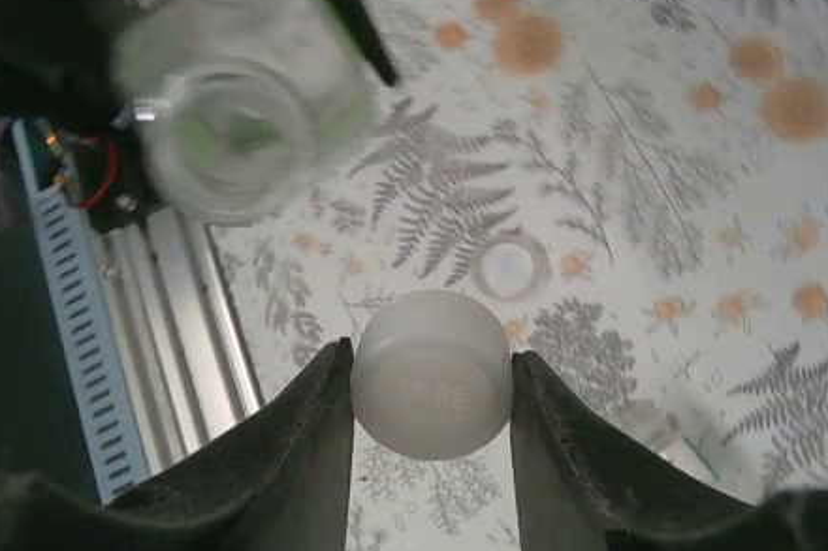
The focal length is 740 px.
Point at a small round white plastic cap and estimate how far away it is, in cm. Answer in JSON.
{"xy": [433, 352], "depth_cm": 13.4}
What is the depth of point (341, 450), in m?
0.124
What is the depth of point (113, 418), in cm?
51.0
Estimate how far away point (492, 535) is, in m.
0.433
